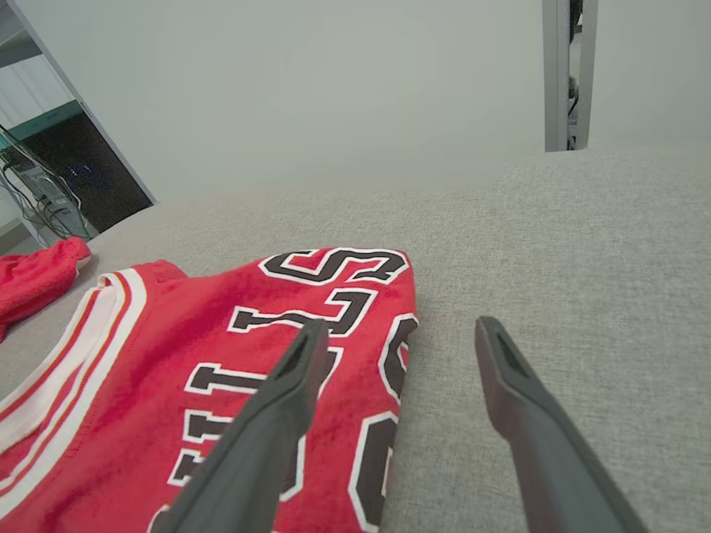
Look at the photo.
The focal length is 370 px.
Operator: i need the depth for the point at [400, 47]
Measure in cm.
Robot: 54.5cm
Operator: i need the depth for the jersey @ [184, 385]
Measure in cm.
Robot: 15.8cm
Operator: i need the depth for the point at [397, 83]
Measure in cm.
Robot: 58.0cm
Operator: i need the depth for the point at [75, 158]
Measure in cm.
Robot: 142.7cm
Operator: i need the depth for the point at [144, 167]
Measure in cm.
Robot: 96.4cm
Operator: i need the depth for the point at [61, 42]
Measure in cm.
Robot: 77.7cm
